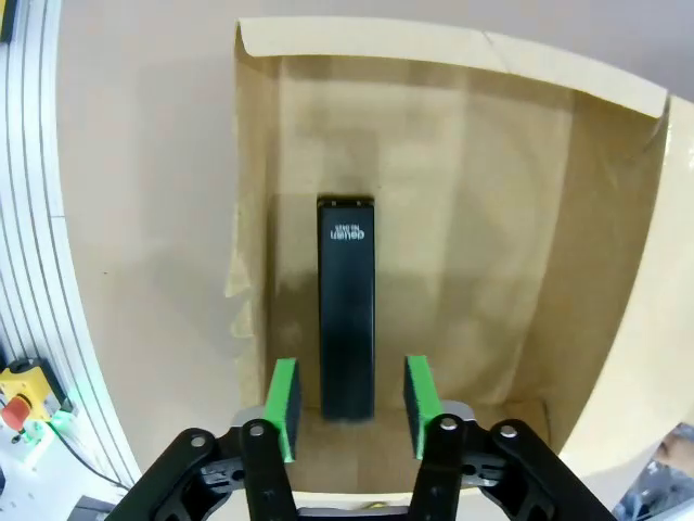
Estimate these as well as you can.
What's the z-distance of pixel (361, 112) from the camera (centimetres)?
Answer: 20.2 centimetres
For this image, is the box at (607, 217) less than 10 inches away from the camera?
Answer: yep
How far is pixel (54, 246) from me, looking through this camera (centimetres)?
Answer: 35.9 centimetres
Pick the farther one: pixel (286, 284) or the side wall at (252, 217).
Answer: pixel (286, 284)
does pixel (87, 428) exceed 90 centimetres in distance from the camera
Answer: nope
